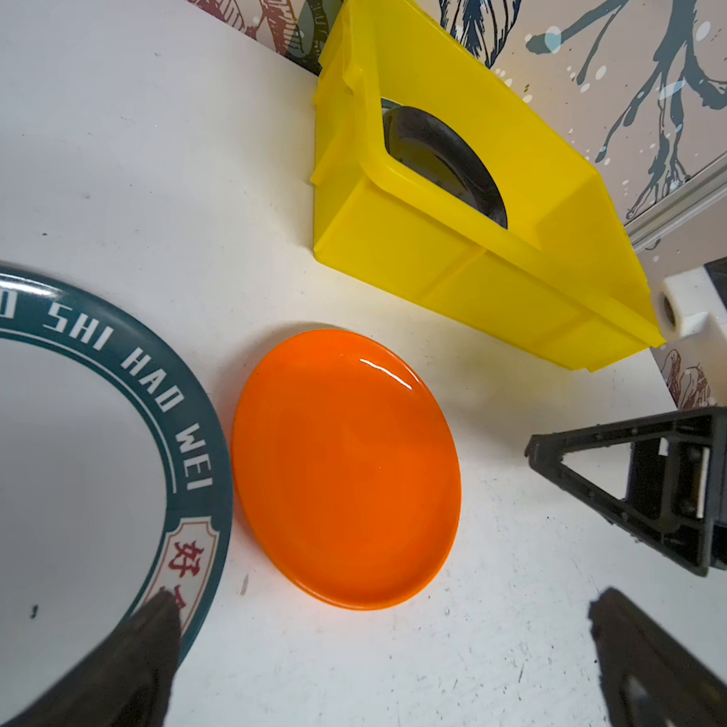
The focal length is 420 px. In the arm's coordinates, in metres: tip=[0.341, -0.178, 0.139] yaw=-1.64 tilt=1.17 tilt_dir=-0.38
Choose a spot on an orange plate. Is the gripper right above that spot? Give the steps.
Orange plate: pixel (343, 443)
Spot straight below the gripper: (208, 641)
Offset right in the picture: about 0.055 m
Offset up in the picture: about 0.096 m
Picture right, in the arm's axes = (cos(yaw), sin(yaw)) = (cos(-1.64), sin(-1.64)) = (-0.069, -0.998)
Picture up, in the arm's axes = (-sin(yaw), cos(yaw)) = (0.998, -0.069)
Move = offset right * picture right + offset up * picture up = 0.055 * (-0.069, -0.998) + 0.096 * (0.998, -0.069) = (0.092, -0.062) m
New position = tip + move = (0.341, -0.178) + (0.092, -0.062) = (0.433, -0.240) m
Distance to move = sqrt(0.092^2 + (-0.062)^2) = 0.111 m
Lined up (within 0.02 m)? 0.111 >= 0.02, so no
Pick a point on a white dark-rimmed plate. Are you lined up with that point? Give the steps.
White dark-rimmed plate: pixel (7, 475)
Spot straight below the gripper: (208, 641)
Offset right in the picture: about -0.087 m
Offset up in the picture: about 0.047 m
Picture right, in the arm's axes = (cos(yaw), sin(yaw)) = (cos(-1.64), sin(-1.64)) = (-0.069, -0.998)
Picture up, in the arm's axes = (-sin(yaw), cos(yaw)) = (0.998, -0.069)
Move = offset right * picture right + offset up * picture up = -0.087 * (-0.069, -0.998) + 0.047 * (0.998, -0.069) = (0.053, 0.084) m
New position = tip + move = (0.341, -0.178) + (0.053, 0.084) = (0.394, -0.094) m
Distance to move = sqrt(0.053^2 + 0.084^2) = 0.099 m
Lined up (within 0.02 m)? 0.099 >= 0.02, so no
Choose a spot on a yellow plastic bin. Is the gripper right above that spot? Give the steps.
Yellow plastic bin: pixel (544, 284)
Spot straight below the gripper: (208, 641)
Offset right in the picture: about 0.183 m
Offset up in the picture: about 0.229 m
Picture right, in the arm's axes = (cos(yaw), sin(yaw)) = (cos(-1.64), sin(-1.64)) = (-0.069, -0.998)
Picture up, in the arm's axes = (-sin(yaw), cos(yaw)) = (0.998, -0.069)
Move = offset right * picture right + offset up * picture up = 0.183 * (-0.069, -0.998) + 0.229 * (0.998, -0.069) = (0.216, -0.198) m
New position = tip + move = (0.341, -0.178) + (0.216, -0.198) = (0.557, -0.376) m
Distance to move = sqrt(0.216^2 + (-0.198)^2) = 0.293 m
Lined up (within 0.02 m)? 0.293 >= 0.02, so no
